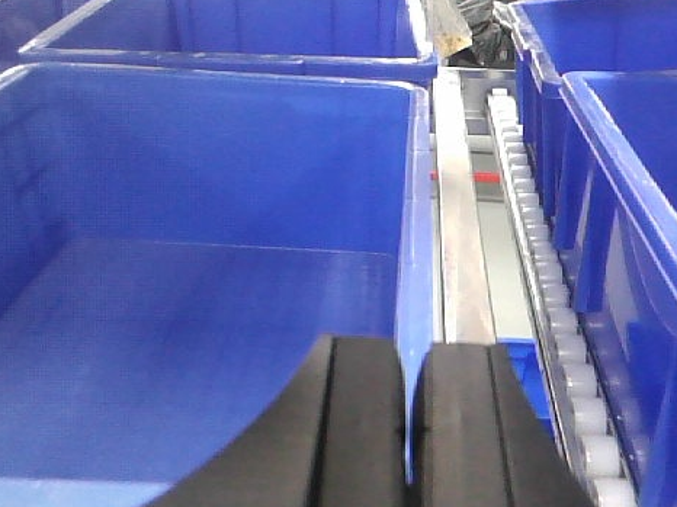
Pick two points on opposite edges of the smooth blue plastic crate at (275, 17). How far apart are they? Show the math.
Real size ~ 35.4 cm
Edge pixels: (88, 6), (424, 27)
Size in the image = sqrt((424 - 88)**2 + (27 - 6)**2) = 337 px
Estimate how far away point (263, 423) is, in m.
0.093
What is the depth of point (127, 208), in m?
0.628
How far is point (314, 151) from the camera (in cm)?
60.0
